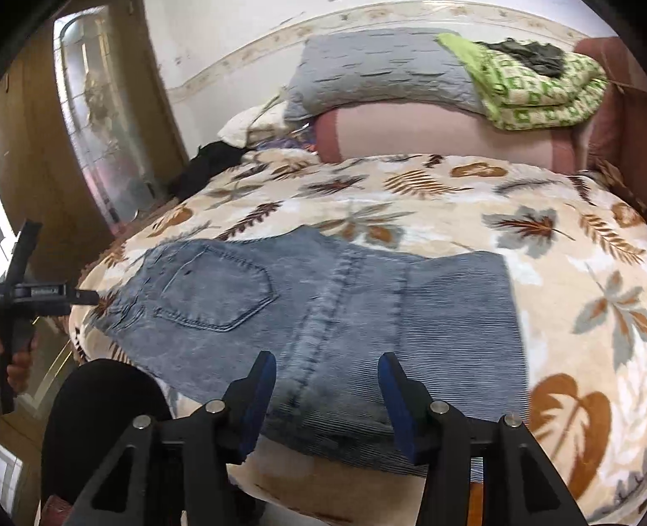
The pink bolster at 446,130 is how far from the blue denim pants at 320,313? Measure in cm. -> My estimate is 63.0 centimetres.
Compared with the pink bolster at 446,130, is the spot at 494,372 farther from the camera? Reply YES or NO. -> NO
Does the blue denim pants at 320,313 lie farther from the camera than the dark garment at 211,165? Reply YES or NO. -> NO
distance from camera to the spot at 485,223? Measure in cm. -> Maybe 30.8 centimetres.
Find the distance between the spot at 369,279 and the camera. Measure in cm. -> 24.1 centimetres from the camera.
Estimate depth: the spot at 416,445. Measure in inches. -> I'd say 2.3 inches.
